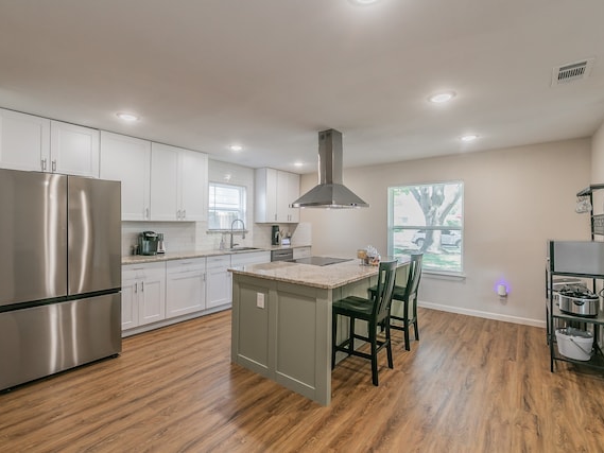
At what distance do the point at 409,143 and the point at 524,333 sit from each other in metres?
2.77

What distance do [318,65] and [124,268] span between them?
3.01 m

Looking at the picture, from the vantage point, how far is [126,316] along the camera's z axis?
11.7ft

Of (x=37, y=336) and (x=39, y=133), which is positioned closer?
(x=37, y=336)

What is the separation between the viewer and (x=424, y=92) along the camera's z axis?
8.55 ft

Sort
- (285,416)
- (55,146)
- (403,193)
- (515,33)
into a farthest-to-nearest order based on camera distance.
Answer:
1. (403,193)
2. (55,146)
3. (285,416)
4. (515,33)

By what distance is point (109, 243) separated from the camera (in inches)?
120

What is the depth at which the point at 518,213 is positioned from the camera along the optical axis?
14.6 ft

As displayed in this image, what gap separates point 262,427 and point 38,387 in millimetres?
1929

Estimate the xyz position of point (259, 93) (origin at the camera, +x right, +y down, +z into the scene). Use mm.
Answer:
(-354, -1090, 2603)

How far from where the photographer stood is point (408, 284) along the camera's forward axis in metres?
3.47

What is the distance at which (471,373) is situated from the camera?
117 inches

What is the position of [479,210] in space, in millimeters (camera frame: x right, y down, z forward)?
(2561, -231, 4751)

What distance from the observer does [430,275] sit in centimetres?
517

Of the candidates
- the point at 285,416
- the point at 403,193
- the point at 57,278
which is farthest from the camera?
the point at 403,193

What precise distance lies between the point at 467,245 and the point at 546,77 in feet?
9.51

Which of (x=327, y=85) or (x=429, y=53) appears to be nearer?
(x=429, y=53)

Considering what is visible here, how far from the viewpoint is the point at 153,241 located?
4.20 meters

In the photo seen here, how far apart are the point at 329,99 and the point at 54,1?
1.88 metres

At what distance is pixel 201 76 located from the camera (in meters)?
2.29

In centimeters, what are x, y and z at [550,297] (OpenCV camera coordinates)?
(236, 68, 315)

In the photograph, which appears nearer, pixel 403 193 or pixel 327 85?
pixel 327 85

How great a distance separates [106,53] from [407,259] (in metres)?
3.59
